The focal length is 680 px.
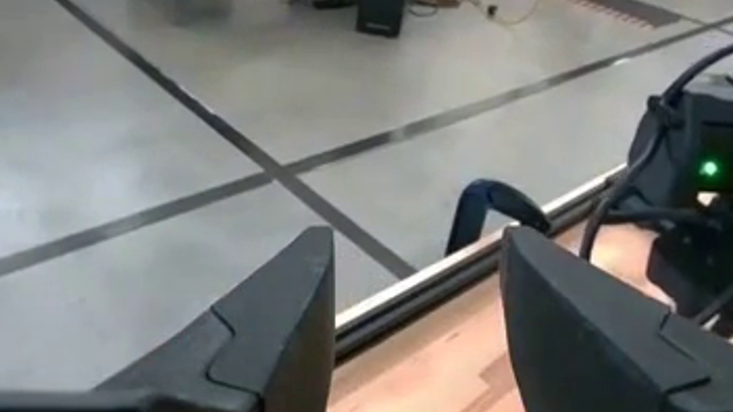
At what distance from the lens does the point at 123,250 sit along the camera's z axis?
1974 mm

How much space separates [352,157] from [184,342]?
8.328 feet

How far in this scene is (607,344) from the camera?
71mm

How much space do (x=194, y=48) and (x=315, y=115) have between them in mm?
850

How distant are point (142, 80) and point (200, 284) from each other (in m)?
1.380

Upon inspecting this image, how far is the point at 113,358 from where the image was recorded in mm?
1642

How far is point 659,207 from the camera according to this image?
446 millimetres

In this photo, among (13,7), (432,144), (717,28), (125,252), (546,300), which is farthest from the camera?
(717,28)

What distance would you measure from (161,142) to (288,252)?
2.548m

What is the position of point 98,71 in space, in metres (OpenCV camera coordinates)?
(-1.188, -0.597, 2.942)

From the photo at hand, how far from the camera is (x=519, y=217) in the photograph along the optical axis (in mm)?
689

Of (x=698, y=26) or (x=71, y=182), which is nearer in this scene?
(x=71, y=182)

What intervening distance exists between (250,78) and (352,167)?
85.8 cm

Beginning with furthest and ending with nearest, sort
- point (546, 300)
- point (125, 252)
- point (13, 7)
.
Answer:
1. point (13, 7)
2. point (125, 252)
3. point (546, 300)

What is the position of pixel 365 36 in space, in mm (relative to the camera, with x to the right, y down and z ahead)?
(-6, -946, 3690)

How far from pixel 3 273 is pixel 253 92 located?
4.581 ft

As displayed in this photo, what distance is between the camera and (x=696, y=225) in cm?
44.9

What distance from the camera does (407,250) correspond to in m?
2.136

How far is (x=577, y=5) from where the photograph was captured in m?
4.674

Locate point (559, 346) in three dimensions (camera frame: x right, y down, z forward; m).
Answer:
(0.023, 0.017, 0.083)

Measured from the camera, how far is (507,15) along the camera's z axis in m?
4.285

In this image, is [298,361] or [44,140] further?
[44,140]

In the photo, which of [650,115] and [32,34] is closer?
[650,115]
